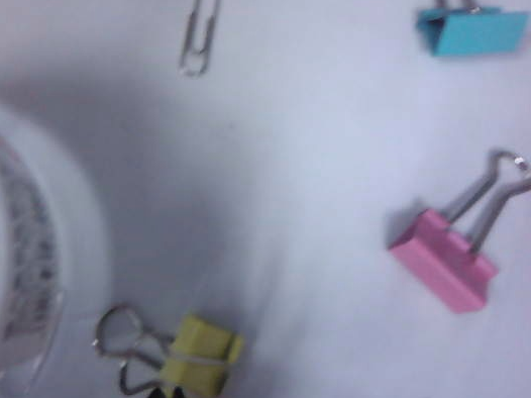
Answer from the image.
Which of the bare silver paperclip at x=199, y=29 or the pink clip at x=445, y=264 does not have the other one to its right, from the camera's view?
the pink clip
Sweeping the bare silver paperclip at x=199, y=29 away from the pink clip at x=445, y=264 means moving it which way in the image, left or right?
left
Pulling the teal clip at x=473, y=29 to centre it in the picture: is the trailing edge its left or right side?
right
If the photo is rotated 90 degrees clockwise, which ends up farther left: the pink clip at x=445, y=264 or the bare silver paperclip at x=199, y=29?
the pink clip
